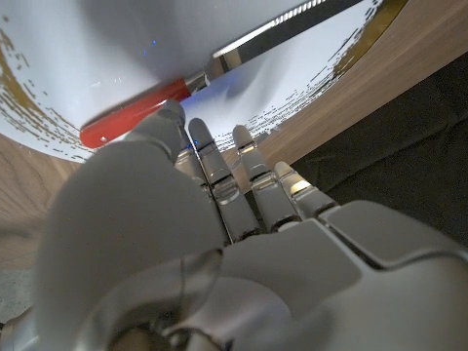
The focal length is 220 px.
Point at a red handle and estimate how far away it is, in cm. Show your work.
Position in the image: (119, 122)
Edges: (82, 142), (185, 86)
Size in pixels = sqrt((185 - 82)^2 + (142 - 86)^2) = 117 px
Actual size ≈ 8.5 cm
Distance = focal length * actual size / size in pixels = 220 * 8.5 / 117 = 16.0 cm
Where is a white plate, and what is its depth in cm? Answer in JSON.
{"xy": [38, 62], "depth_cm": 10.3}
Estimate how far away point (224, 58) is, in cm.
14.6
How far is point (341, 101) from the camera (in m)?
0.310
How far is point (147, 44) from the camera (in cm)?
11.7
